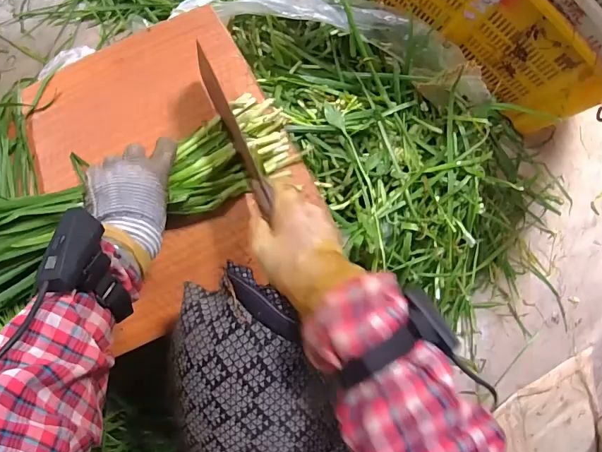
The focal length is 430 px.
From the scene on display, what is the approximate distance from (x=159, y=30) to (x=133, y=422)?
589 millimetres

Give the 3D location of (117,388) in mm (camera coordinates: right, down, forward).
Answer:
(-286, 266, 616)

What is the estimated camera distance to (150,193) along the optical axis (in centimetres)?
39.0

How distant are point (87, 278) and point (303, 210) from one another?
0.607ft

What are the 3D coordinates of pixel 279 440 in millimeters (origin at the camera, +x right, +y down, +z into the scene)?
(-13, 181, 335)

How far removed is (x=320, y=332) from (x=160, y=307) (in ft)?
0.710

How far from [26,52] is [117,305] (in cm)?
71.8

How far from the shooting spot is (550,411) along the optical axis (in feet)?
2.808

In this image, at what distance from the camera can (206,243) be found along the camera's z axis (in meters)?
0.469

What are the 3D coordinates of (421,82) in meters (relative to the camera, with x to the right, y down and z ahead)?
(0.198, -0.224, 0.649)

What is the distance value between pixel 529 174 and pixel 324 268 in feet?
2.619

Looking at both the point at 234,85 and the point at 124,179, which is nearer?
the point at 124,179

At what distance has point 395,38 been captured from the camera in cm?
66.5

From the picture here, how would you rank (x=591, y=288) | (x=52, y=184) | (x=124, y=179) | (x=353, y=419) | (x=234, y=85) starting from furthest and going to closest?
(x=591, y=288)
(x=234, y=85)
(x=52, y=184)
(x=124, y=179)
(x=353, y=419)

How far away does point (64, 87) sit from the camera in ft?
1.484

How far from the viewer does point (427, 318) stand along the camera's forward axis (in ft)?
1.139

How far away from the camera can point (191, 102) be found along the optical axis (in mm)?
480

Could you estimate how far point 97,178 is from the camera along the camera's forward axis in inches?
15.09

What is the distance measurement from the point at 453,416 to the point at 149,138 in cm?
41.5

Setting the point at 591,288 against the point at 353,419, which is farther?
the point at 591,288

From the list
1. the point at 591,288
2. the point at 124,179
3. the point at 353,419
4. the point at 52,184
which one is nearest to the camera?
the point at 353,419

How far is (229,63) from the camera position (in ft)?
1.645
